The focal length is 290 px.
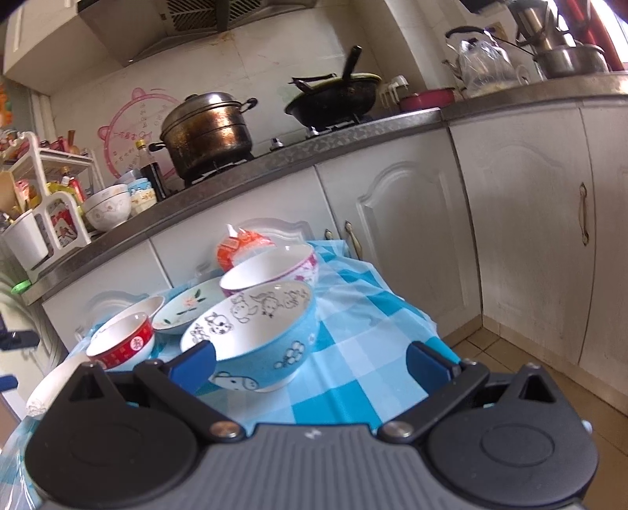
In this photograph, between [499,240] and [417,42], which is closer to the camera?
[499,240]

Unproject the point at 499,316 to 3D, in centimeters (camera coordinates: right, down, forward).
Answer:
(57.9, 13.0, 77.7)

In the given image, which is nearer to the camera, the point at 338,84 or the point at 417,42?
the point at 338,84

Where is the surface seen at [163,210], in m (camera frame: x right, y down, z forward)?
(-0.321, -0.137, 0.556)

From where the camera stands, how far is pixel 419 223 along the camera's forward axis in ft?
2.48

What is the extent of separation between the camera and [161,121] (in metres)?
0.91

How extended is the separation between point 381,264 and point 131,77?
1.20 m

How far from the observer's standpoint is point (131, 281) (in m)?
0.59

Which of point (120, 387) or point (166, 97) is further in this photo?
point (166, 97)

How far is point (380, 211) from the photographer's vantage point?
71.5 cm

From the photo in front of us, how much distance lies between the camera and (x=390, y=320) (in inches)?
9.72

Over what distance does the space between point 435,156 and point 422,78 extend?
18.14 inches

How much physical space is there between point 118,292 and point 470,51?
114.1 centimetres

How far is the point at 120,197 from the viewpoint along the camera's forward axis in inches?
21.48

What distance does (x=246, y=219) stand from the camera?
24.88 inches

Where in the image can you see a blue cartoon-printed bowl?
[255,337]

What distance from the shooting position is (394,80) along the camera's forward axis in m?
0.92

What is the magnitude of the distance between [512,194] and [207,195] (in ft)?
2.29
